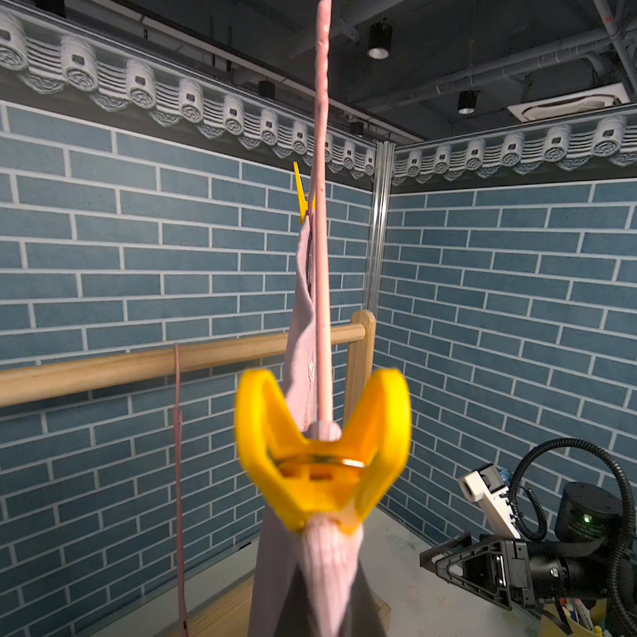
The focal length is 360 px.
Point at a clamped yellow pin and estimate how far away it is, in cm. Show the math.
Position in the image: (344, 461)
Edges: (238, 452), (409, 451)
Span in the image = √((409 - 238)² + (452 - 451)²) = 171 px
True span ≈ 3.3 cm
Depth = focal length · true span / span in the image = 360 · 3.3 / 171 = 6.9 cm
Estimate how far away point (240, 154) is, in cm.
67.6
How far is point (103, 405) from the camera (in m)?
0.617
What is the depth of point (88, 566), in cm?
66.1
